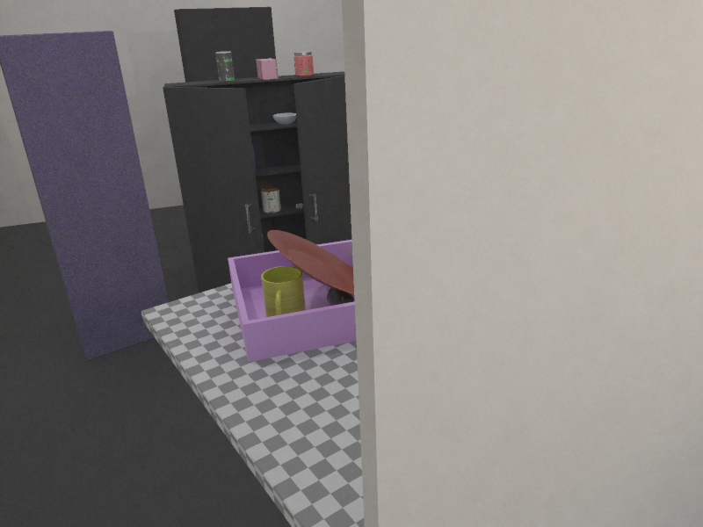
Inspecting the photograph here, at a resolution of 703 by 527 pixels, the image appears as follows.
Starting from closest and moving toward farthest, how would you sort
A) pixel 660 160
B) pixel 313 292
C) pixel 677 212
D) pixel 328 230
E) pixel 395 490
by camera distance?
pixel 395 490
pixel 660 160
pixel 677 212
pixel 313 292
pixel 328 230

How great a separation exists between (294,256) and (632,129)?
0.701m

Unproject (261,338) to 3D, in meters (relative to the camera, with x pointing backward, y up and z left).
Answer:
(-0.924, -0.129, 0.154)

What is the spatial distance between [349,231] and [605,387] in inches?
83.09

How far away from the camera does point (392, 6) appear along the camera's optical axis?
0.286 metres

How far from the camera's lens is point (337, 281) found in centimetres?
106.1

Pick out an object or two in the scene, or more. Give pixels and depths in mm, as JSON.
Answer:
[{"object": "plate", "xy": [314, 261], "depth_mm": 1106}, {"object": "mug", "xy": [283, 292], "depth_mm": 992}]

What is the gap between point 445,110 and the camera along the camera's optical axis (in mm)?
331

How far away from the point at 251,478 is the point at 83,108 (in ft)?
4.719

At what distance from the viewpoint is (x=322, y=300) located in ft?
3.685

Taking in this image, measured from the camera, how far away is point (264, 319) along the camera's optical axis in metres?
0.918

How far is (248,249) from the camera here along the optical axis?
2.385 meters

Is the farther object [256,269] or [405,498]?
[256,269]

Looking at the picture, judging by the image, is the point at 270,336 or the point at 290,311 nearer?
the point at 270,336

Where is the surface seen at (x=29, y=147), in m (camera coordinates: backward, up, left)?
(-1.917, 0.411, 1.145)

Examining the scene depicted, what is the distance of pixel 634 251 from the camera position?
21.18 inches

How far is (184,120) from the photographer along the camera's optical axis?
227.1cm

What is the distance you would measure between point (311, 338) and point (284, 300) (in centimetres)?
9.5
